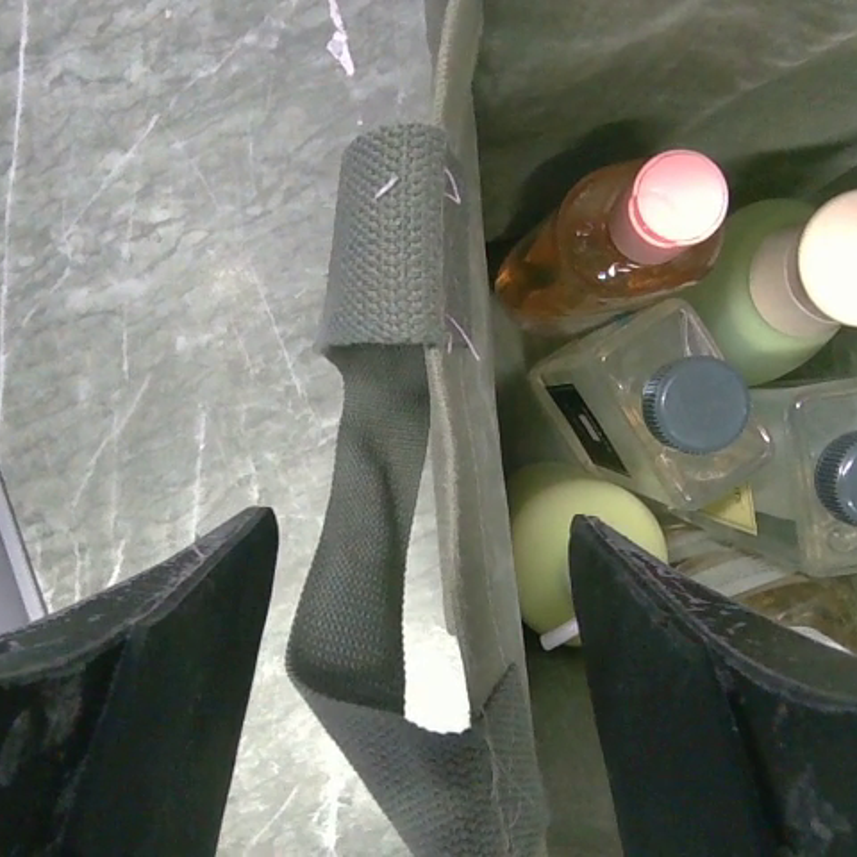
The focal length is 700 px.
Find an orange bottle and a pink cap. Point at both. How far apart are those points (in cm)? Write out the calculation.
Orange bottle: at (632, 236), depth ≈ 23.0 cm
Pink cap: at (675, 206), depth ≈ 21.9 cm
Gap in the image plane ≈ 1.2 cm
Depth gap = 23.0 - 21.9 = 1.1 cm
Total distance = sqrt(gap in the image plane^2 + depth gap^2) = sqrt(1.2^2 + 1.1^2) = 1.6 cm
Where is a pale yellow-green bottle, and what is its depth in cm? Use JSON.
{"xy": [798, 275], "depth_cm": 24.4}
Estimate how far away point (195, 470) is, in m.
0.427
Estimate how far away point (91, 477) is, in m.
0.427
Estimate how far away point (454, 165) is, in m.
0.134
